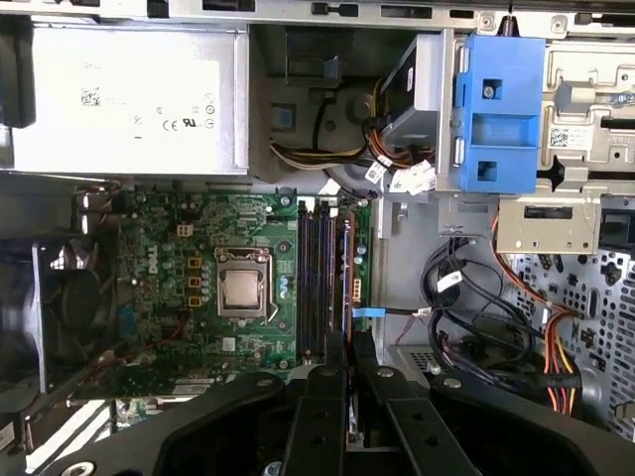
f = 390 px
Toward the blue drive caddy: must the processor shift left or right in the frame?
Right.

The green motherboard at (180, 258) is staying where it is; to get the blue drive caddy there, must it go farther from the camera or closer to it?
Farther.

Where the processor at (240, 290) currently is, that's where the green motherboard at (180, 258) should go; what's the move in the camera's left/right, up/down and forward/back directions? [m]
Right by 0.057m; down by 0.030m; back by 0.001m.

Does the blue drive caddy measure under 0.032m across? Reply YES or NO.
NO.

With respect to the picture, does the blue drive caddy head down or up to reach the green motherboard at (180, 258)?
Down.

